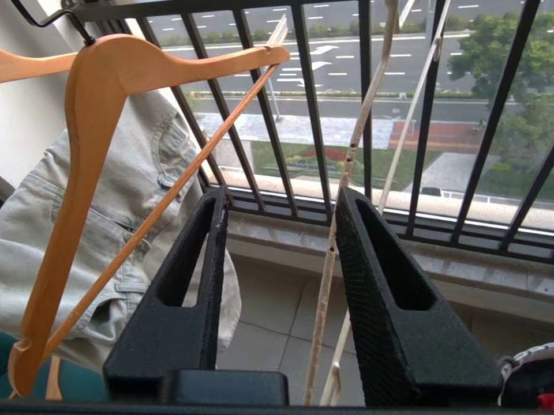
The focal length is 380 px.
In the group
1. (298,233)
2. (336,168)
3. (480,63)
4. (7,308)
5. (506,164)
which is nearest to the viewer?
(7,308)

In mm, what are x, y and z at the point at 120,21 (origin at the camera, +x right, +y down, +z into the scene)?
(-401, -479, 937)

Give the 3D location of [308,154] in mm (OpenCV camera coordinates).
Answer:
(91, -161, 1148)

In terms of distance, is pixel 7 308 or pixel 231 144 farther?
pixel 231 144

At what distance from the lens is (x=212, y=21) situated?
2.768 ft

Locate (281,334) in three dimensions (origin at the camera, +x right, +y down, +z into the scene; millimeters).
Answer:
(14, 509, 1511)

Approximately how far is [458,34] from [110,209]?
26.84 inches

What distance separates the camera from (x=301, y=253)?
4.624 feet

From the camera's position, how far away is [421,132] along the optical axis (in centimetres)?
93.6

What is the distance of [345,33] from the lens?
30.63 inches

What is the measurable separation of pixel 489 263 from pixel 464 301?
19.4 cm

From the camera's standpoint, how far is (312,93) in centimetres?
93.7

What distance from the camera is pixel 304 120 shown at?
103.0 cm

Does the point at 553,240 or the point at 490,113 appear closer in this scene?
the point at 490,113

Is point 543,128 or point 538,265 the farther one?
point 538,265

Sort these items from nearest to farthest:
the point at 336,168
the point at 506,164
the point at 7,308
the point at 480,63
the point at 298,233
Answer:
the point at 7,308, the point at 480,63, the point at 506,164, the point at 336,168, the point at 298,233

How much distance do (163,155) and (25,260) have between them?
24.5 centimetres

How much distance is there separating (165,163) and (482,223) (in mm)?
992

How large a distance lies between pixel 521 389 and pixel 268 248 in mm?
900

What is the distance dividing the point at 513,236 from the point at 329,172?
1.860 ft

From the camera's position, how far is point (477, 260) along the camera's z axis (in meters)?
1.247

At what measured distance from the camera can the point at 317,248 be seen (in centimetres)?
137.7

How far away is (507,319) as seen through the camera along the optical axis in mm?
1378
